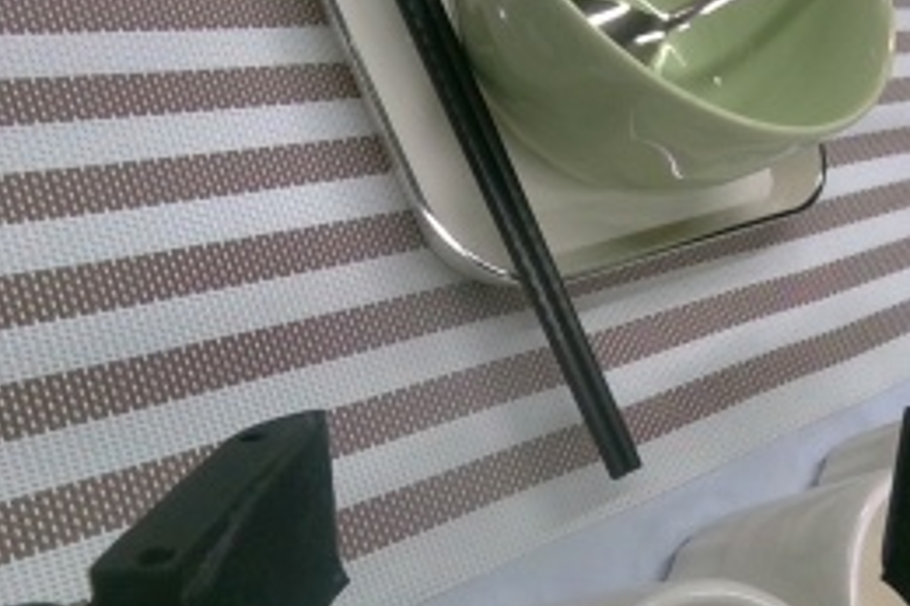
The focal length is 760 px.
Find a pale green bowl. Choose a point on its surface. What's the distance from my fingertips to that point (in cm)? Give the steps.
Where the fingertips would meet: at (605, 456), depth ≈ 11.4 cm
Pale green bowl: at (764, 82), depth ≈ 23.1 cm
Forward = object depth − fingertip depth = 23.1 − 11.4 = 11.7 cm
Right of the fingertips ≈ 5.9 cm
Down from the fingertips ≈ -10.6 cm
Distance = √(forward² + right² + down²) = √(11.7² + 5.9² + (-10.6)²) = 16.9 cm
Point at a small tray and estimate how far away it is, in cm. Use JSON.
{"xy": [607, 225], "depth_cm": 22.4}
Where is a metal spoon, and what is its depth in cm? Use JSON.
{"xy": [635, 26], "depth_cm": 20.6}
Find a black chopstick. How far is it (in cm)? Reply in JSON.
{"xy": [603, 418], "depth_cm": 18.1}
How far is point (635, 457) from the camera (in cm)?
18.0
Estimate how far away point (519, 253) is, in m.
0.184
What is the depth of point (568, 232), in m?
0.217
